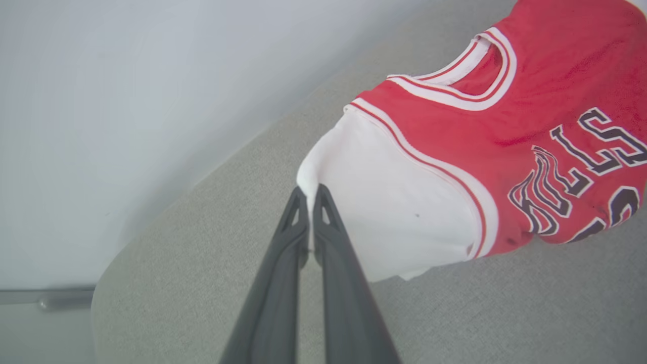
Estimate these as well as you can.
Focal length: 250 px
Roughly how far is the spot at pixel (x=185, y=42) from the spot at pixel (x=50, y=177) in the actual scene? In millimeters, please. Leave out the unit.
324
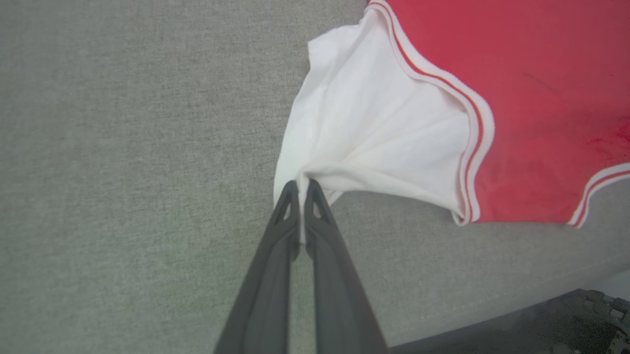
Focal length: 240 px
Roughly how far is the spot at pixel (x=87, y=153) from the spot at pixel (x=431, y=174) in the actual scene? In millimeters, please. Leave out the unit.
198
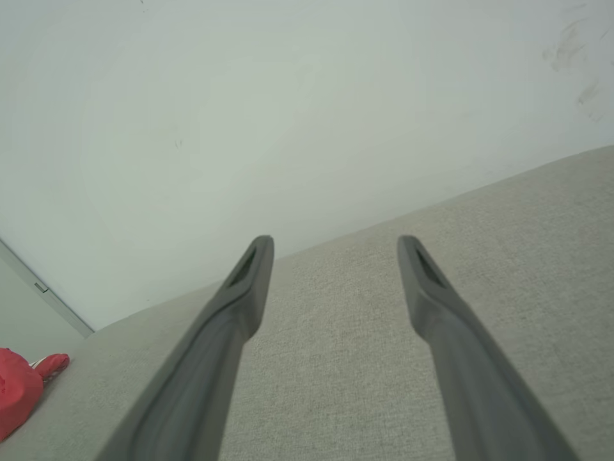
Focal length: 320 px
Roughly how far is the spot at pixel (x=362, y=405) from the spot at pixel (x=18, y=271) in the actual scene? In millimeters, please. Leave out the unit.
1092
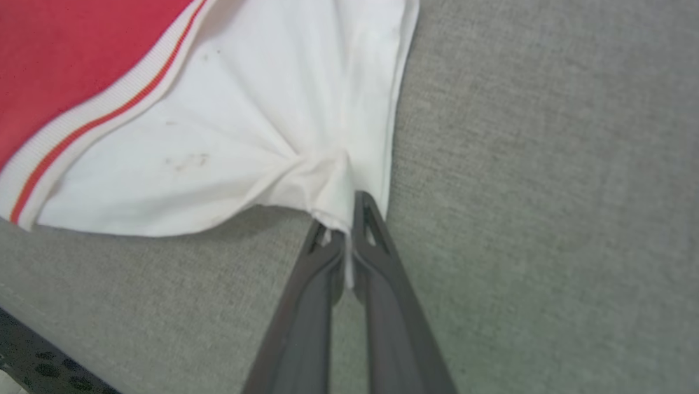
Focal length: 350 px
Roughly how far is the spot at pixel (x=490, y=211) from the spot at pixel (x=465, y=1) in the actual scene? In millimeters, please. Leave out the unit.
92
